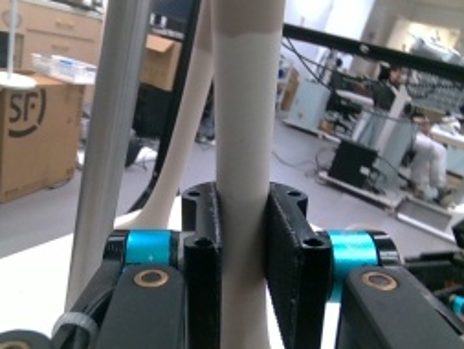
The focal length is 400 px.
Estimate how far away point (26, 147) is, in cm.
180.0
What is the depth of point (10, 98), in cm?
161.3
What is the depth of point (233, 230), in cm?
9.5
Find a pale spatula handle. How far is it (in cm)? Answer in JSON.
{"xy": [248, 144], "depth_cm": 8.9}
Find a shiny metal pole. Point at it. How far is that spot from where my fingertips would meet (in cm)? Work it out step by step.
Where the fingertips would meet: at (235, 224), depth ≈ 11.4 cm
Shiny metal pole: at (112, 135), depth ≈ 17.8 cm
Ahead = object depth - fingertip depth = 17.8 - 11.4 = 6.4 cm
Right of the fingertips ≈ -5.0 cm
Down from the fingertips ≈ -3.6 cm
Total distance = √(ahead² + right² + down²) = √(6.4² + (-5.0)² + (-3.6)²) = 8.9 cm
